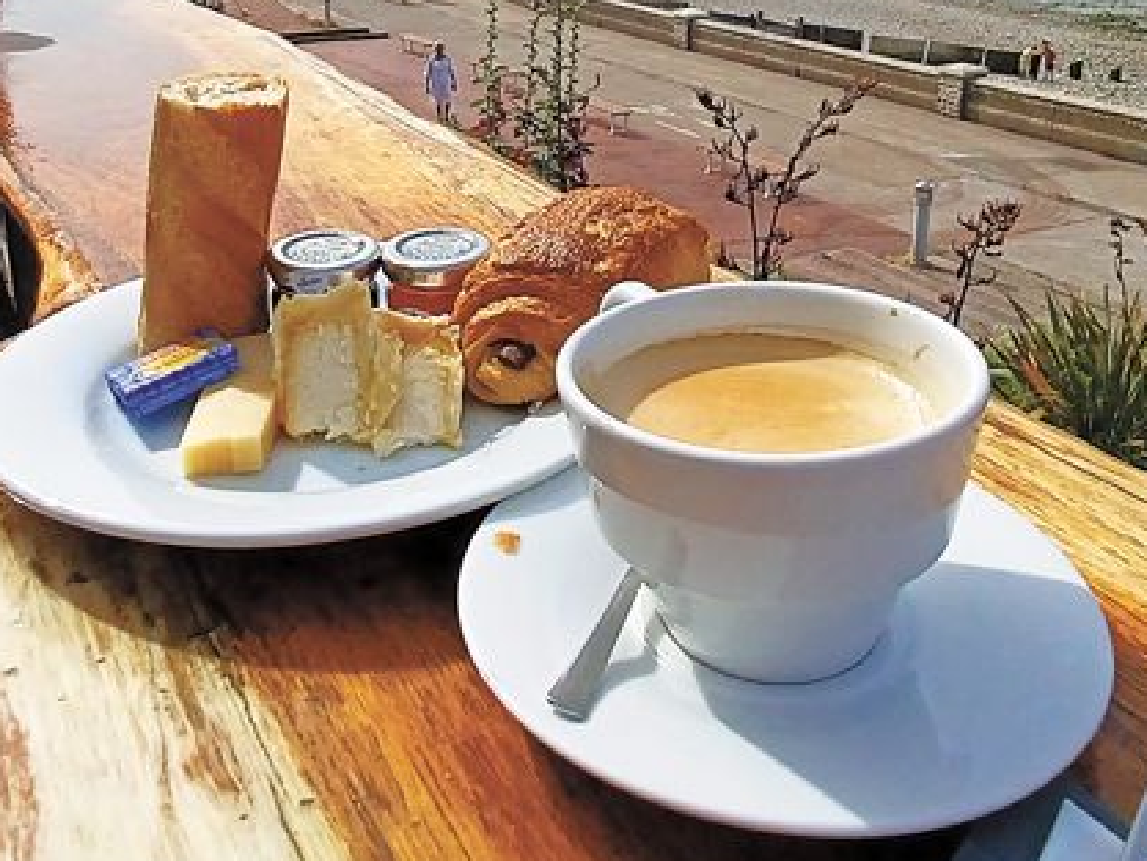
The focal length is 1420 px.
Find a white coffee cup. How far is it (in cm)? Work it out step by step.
Position in the image: (774, 513)
Edges: (559, 380), (939, 557)
Span in the image = sqrt((939 - 559)^2 + (557 - 380)^2) = 419 px
Real span: about 9.5 cm
Depth = focal length * real span / span in the image = 1420 * 9.5 / 419 = 32.2 cm
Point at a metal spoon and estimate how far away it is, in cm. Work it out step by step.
Position in the image: (595, 653)
Edges: (562, 716), (636, 573)
Span in the image = sqrt((636 - 562)^2 + (716 - 573)^2) = 161 px
Real span: about 3.8 cm
Depth = focal length * real span / span in the image = 1420 * 3.8 / 161 = 33.5 cm
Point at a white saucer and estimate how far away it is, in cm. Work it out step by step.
Position in the image: (812, 741)
Edges: (466, 642), (1104, 708)
Span in the image = sqrt((1104 - 466)^2 + (708 - 642)^2) = 641 px
Real span: about 14.9 cm
Depth = focal length * real span / span in the image = 1420 * 14.9 / 641 = 33.0 cm
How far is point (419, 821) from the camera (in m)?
0.324
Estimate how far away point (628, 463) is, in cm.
32.4
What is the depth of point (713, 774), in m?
0.308
